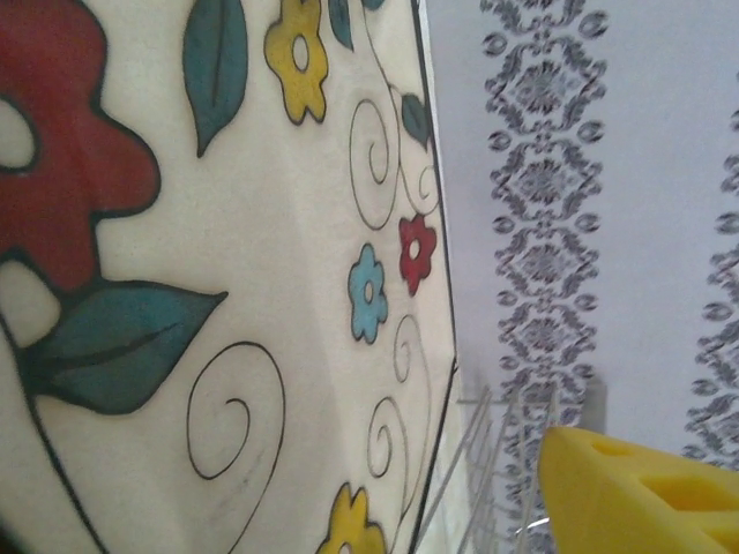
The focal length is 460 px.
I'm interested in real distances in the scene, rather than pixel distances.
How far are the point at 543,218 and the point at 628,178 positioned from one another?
5.7 centimetres

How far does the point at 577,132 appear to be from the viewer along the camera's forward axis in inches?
11.15

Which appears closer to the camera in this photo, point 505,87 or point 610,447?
point 610,447

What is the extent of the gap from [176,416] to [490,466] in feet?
1.277

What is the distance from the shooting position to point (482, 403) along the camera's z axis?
0.389 metres

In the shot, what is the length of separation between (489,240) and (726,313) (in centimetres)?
15.6

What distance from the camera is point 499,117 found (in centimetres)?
30.0

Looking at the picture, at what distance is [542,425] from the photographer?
384 mm

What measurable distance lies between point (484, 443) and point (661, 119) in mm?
293

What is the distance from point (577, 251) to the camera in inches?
12.32

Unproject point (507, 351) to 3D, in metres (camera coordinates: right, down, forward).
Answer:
(0.119, 0.058, 0.370)

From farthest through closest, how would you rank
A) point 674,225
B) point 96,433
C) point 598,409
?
point 598,409 > point 674,225 > point 96,433

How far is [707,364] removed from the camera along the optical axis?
30.4cm

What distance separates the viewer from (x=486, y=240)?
340 millimetres

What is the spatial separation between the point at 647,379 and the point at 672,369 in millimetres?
18

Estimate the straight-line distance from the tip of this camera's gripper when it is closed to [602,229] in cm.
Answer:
27.0

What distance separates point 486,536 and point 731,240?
0.341 m

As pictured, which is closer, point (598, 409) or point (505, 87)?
point (505, 87)

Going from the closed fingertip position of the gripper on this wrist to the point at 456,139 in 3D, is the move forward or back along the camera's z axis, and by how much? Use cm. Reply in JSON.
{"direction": "forward", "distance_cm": 22.5}

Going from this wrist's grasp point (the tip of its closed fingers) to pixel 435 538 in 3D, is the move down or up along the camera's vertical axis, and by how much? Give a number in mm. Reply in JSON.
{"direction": "down", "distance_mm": 174}

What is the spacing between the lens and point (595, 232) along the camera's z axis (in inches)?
11.94

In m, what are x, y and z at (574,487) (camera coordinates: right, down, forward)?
(0.038, 0.037, 0.081)

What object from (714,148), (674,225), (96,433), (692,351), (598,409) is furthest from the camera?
(598,409)

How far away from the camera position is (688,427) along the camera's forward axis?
12.91 inches

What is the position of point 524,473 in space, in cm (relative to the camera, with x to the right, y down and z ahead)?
(14.9, 17.7, 41.3)

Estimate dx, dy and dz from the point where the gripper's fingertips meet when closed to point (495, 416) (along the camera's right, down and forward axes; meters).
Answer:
(0.118, 0.085, 0.307)

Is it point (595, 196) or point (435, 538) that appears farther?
point (435, 538)
